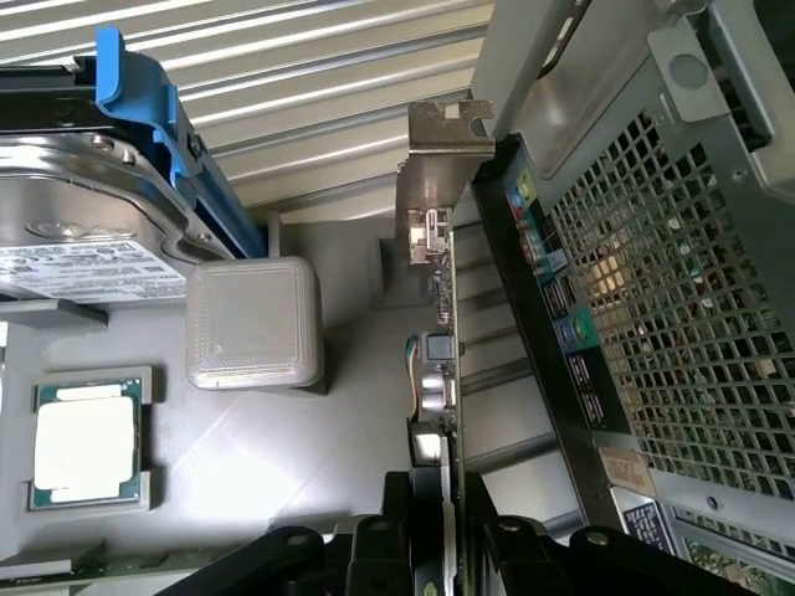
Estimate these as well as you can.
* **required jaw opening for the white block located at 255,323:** 1.2in
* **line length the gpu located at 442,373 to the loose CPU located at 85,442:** 7.0in
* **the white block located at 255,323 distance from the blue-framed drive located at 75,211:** 2.6in
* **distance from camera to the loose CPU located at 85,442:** 8.6in
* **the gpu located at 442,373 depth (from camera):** 5.4in
